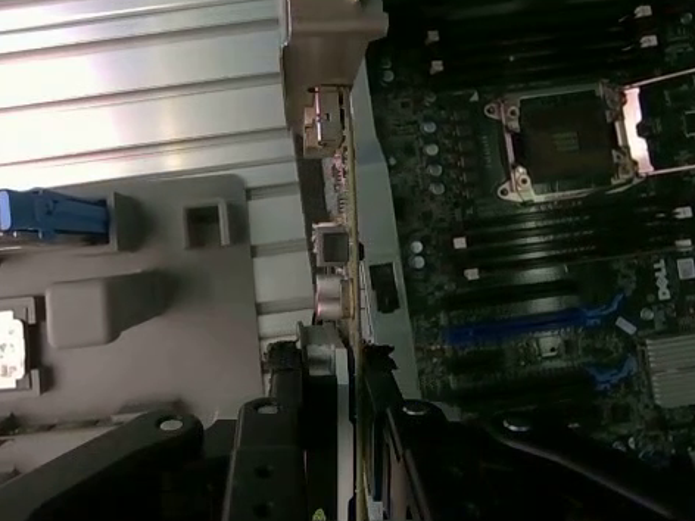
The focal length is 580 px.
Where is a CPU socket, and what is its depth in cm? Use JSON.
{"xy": [560, 131], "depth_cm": 38.6}
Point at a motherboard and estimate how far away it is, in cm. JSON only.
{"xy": [580, 175], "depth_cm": 38.4}
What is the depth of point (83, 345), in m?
0.255
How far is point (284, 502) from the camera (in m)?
0.078
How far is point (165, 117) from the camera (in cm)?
40.9
